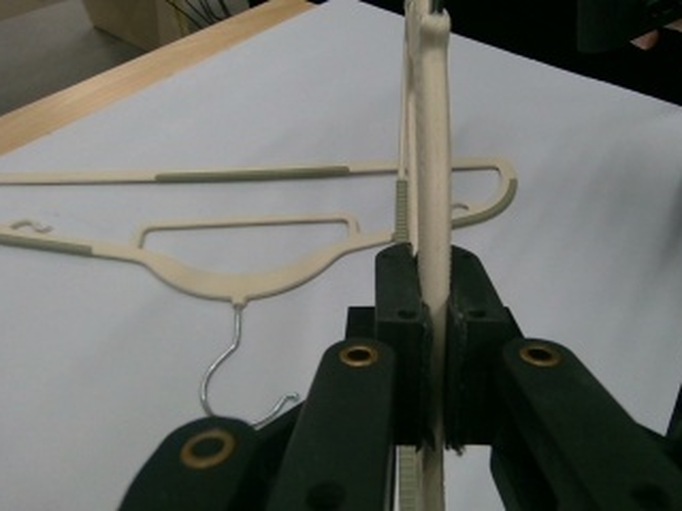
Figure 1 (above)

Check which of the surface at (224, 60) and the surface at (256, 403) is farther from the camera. surface at (224, 60)
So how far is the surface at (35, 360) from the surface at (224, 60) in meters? 0.348
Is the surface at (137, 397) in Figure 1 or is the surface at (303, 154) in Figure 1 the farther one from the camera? surface at (303, 154) in Figure 1
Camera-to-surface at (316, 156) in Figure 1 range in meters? 0.388
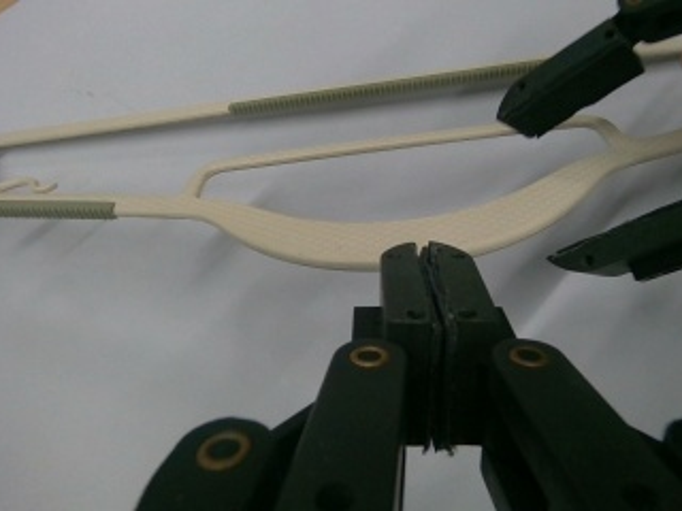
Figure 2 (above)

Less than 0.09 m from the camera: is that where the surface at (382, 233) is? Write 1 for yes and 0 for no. 0
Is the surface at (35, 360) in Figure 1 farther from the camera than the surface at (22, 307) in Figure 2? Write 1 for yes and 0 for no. 1
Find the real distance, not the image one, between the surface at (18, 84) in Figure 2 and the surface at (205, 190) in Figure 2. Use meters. 0.135
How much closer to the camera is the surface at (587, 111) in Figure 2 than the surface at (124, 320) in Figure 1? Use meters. 0.088
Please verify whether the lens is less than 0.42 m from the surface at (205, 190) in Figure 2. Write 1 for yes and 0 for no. 1
